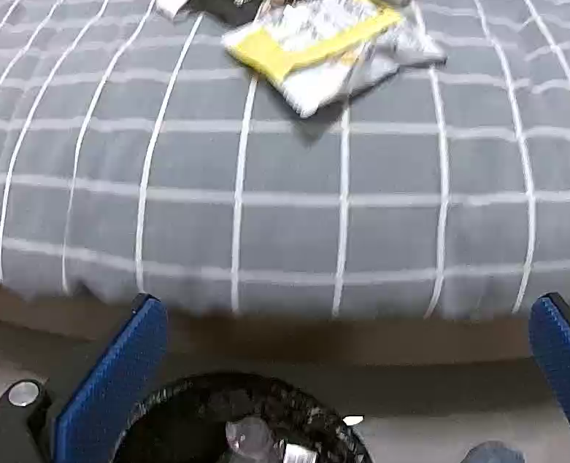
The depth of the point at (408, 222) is 8.1 in.
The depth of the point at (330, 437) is 15.6 in.
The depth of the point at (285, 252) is 8.3 in.
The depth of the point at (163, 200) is 8.5 in.
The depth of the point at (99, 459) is 3.1 in.
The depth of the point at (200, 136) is 8.7 in.
